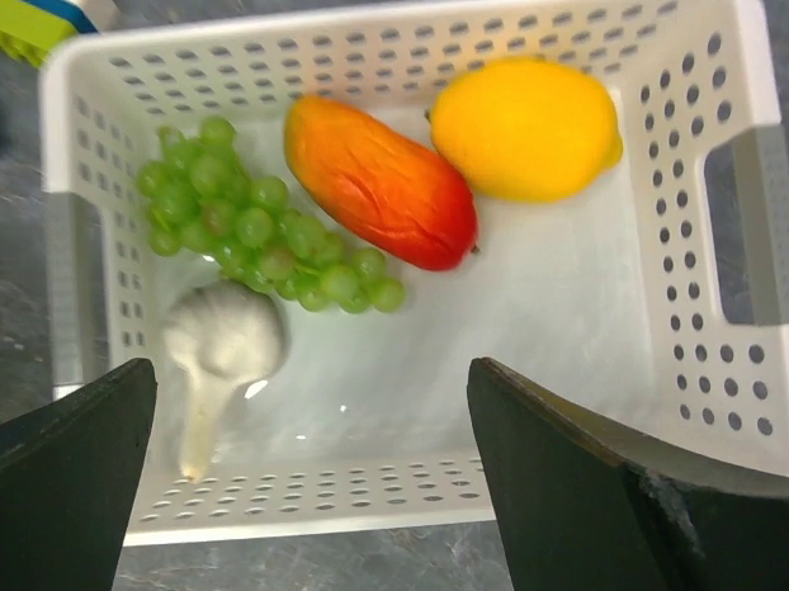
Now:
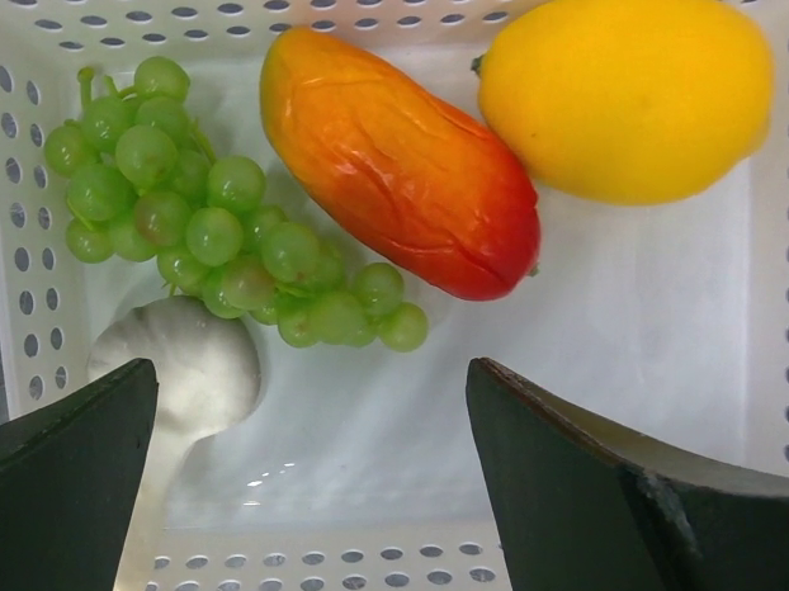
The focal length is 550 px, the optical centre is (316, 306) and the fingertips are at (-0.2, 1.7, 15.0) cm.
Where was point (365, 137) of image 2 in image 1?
[354, 160]
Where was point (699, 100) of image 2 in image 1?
[566, 129]
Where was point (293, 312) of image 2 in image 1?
[308, 285]
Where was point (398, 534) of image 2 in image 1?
[394, 463]
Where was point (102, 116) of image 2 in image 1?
[176, 154]
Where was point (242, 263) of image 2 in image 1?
[273, 247]
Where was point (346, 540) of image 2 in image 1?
[353, 466]
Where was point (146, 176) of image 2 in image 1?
[211, 188]
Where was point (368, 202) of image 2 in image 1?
[357, 201]
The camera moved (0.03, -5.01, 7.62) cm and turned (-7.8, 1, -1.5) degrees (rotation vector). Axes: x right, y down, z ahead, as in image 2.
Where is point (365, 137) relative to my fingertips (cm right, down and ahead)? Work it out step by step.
In image 1: (354, 160)
Lens distortion: small
Corrected for the turn = (354, 160) rotated by (7.8, -1, 1.5) degrees = (351, 78)
Parallax in y = 78 - 137 = -59 px
Pixels from centre = 78 - 306 = -228 px
Depth = (focal length * move down - pixels from centre * move ahead) / parallax = (550 * (-5.01) - (-228) * 7.62) / (-59) = (-2755.5 - (-1737.36)) / (-59) = -1018.14 / (-59) = 17.3 cm
Right of the camera = (x - centre x) * depth / focal length = (365 - 316) * 17.3 / 550 = 1.5 cm
Down from the camera = (y - centre y) * depth / focal length = (137 - 306) * 17.3 / 550 = -5.3 cm
Offset = (right, down, depth) - fingertips = (1.5, -5.3, 17.3) - (-0.2, 1.7, 15.0) = (1.7, -7.0, 2.3) cm
Would the fingertips close on that exact spot? no
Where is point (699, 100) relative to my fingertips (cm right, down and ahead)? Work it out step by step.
In image 1: (566, 129)
Lens distortion: small
Corrected for the turn = (566, 129) rotated by (7.8, -1, 1.5) degrees = (574, 51)
Parallax in x = 574 - 699 = -125 px
Pixels from centre = 574 - 316 = 258 px
Depth = (focal length * move right - pixels from centre * move ahead) / parallax = (550 * 0.03 - 258 * 7.62) / (-125) = (16.5 - 1965.96) / (-125) = -1949.46 / (-125) = 15.6 cm
Right of the camera = (x - centre x) * depth / focal length = (699 - 316) * 15.6 / 550 = 10.9 cm
Down from the camera = (y - centre y) * depth / focal length = (100 - 306) * 15.6 / 550 = -5.8 cm
Offset = (right, down, depth) - fingertips = (10.9, -5.8, 15.6) - (-0.2, 1.7, 15.0) = (11.1, -7.5, 0.6) cm
Would the fingertips close on that exact spot? no
